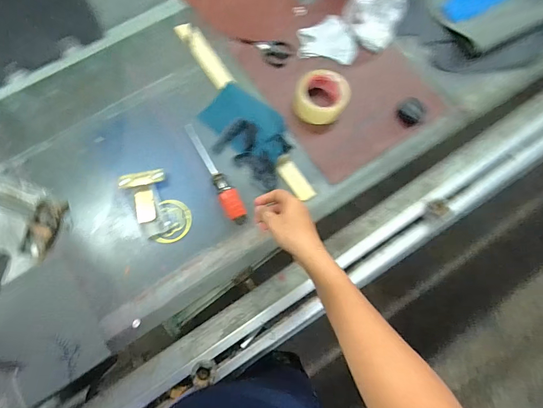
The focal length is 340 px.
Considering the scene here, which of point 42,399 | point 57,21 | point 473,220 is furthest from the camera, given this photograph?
point 473,220

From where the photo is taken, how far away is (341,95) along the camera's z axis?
2.242ft

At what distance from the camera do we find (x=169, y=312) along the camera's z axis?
589mm

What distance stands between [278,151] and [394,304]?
1.05m

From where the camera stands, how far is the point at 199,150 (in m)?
0.65

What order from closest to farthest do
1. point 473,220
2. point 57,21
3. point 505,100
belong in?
point 57,21 → point 505,100 → point 473,220

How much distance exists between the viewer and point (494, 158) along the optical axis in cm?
71.2

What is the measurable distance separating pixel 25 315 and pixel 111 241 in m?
0.19

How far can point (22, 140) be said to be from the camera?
0.62m

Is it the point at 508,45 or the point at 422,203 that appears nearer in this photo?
the point at 422,203

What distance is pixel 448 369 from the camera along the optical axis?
136.5 cm

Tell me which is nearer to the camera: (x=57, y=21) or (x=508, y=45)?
(x=57, y=21)

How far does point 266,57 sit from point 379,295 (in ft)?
3.63

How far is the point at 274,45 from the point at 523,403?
1564 millimetres

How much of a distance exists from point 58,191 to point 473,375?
160.3 centimetres

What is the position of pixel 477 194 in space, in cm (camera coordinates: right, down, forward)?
(38.5, -1.8, 68.6)

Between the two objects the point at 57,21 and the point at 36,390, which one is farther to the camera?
the point at 57,21

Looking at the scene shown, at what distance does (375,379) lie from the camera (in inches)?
15.22

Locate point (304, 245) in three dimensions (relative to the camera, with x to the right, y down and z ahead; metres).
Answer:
(0.042, 0.055, 0.459)

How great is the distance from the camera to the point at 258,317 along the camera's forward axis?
0.58 metres

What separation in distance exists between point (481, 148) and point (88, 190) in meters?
0.79

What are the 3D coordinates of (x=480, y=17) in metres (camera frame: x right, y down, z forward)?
(0.462, -0.417, 0.808)

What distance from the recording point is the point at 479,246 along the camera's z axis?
1.55 metres
